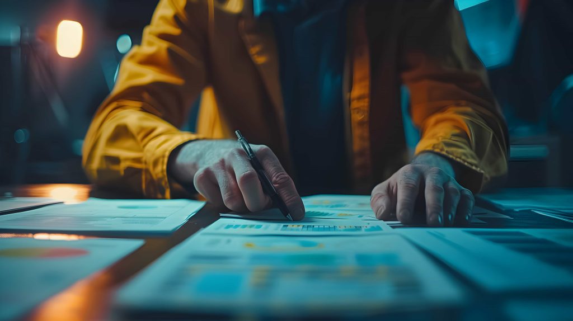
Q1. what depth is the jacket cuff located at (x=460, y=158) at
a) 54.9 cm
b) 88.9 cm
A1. a) 54.9 cm

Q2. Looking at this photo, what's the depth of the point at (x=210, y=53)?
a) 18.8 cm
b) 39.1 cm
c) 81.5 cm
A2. c) 81.5 cm

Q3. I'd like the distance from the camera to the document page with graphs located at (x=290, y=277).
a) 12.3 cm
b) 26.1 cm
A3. b) 26.1 cm

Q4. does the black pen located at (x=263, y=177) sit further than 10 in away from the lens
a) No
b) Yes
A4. b) Yes

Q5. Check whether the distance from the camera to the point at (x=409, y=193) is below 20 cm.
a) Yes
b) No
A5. b) No

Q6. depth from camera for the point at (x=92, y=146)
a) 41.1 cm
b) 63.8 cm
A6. b) 63.8 cm

